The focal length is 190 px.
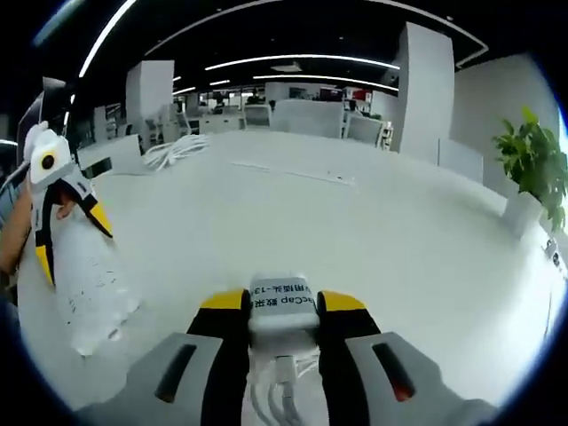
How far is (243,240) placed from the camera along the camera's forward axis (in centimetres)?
19.3

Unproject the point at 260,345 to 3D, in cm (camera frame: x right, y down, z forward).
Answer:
(-1.2, 6.8, 7.7)

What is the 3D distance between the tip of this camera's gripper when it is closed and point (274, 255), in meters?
0.055

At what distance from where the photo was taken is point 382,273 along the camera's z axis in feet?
0.510

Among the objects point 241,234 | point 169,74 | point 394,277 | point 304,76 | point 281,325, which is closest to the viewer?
point 281,325

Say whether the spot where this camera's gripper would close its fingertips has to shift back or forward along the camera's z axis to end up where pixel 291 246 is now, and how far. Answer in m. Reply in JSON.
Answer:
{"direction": "forward", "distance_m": 0.060}

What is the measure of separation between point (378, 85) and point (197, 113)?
14.905 feet

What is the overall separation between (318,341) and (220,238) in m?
0.147

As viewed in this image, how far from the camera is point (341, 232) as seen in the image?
0.211 m

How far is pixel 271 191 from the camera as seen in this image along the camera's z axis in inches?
11.63

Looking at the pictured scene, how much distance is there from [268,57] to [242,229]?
519.6cm

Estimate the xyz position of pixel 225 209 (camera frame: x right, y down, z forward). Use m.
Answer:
(-0.077, -0.003, 0.241)

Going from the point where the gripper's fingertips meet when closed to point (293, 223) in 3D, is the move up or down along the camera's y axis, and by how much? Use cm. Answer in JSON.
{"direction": "up", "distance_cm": 4.2}

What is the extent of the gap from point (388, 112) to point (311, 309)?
16.789ft

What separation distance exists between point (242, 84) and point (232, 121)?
253.8cm

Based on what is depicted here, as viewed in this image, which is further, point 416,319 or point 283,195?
point 283,195

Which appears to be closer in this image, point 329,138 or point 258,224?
point 258,224

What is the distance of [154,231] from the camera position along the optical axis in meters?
0.193

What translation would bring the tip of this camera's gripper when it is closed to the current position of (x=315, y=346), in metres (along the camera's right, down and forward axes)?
(0.005, 0.015, -0.048)

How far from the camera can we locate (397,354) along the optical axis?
4.4 cm

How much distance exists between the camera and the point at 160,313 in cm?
10.7

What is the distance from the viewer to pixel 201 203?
25.4cm

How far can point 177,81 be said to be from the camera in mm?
3704

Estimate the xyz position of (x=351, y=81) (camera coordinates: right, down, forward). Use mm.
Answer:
(1704, -3286, 3651)

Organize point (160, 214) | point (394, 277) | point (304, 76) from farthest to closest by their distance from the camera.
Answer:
point (304, 76)
point (160, 214)
point (394, 277)

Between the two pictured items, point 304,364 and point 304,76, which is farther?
point 304,76

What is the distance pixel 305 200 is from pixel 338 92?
487.7cm
